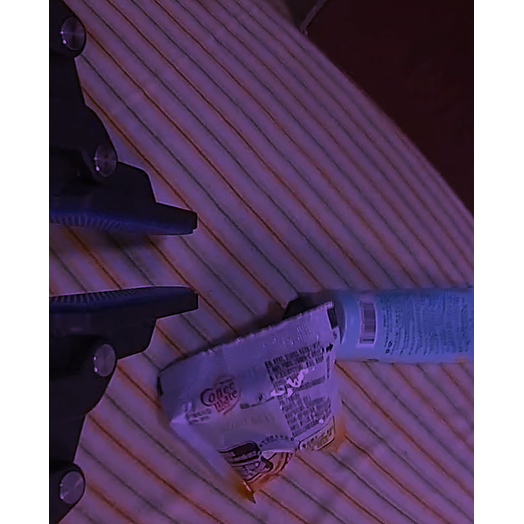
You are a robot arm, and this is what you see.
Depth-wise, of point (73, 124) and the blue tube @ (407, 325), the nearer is point (73, 124).
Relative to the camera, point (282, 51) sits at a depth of 18.2cm.
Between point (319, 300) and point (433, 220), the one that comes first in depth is point (319, 300).
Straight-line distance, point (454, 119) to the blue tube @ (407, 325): 10.0cm.
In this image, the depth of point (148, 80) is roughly 15.3cm.
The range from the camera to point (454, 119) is 17.3cm.
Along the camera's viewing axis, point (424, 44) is 15.3cm out.
